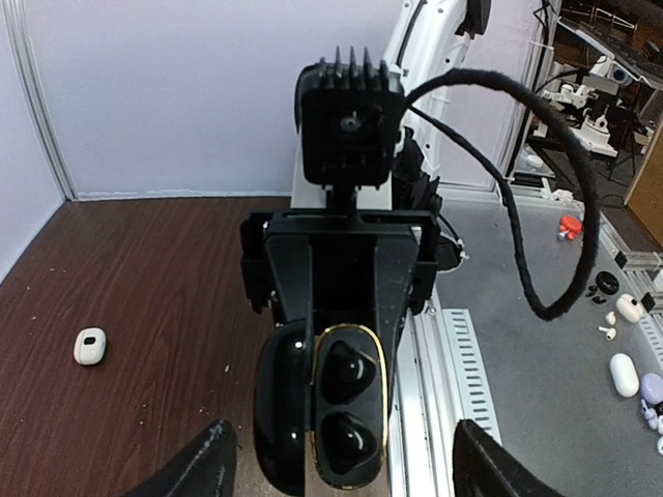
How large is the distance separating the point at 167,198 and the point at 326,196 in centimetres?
59.3

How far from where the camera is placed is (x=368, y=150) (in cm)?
12.6

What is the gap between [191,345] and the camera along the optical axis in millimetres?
406

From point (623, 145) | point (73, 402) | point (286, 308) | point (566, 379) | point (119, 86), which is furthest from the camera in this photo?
point (623, 145)

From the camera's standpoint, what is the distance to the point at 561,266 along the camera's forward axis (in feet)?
1.752

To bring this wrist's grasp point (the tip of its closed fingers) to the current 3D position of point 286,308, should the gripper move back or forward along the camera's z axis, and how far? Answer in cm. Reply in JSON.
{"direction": "forward", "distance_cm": 3.8}

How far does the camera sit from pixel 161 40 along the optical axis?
490mm

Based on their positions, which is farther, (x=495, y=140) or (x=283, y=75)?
(x=495, y=140)

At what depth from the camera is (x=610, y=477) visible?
0.886 feet

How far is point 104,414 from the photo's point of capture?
0.321 meters

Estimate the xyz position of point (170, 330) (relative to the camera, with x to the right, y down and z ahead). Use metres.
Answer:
(-0.226, 0.096, 0.419)

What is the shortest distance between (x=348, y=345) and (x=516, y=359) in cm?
39.0

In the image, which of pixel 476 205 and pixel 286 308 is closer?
pixel 286 308

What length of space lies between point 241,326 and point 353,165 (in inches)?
13.84

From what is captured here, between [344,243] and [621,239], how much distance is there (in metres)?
0.769

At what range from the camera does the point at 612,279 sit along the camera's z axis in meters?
0.488

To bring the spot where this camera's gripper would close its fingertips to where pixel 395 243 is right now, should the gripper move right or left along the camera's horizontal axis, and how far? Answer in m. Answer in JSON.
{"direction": "right", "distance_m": 0.023}

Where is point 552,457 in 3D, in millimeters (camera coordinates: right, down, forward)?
(242, 226, 303)

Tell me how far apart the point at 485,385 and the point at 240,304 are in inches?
13.10

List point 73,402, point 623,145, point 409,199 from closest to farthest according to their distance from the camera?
point 409,199, point 73,402, point 623,145

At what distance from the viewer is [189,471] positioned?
63mm

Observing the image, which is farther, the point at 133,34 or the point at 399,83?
the point at 133,34

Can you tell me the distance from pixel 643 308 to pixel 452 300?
1.230 ft

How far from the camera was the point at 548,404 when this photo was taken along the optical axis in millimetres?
353

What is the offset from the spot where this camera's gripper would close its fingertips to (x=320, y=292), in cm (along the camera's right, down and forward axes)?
(-1.1, -3.6, 8.4)

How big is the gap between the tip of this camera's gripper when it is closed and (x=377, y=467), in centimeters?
1.4

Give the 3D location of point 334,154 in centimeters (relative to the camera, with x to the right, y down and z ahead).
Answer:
(-0.2, -3.9, 12.7)
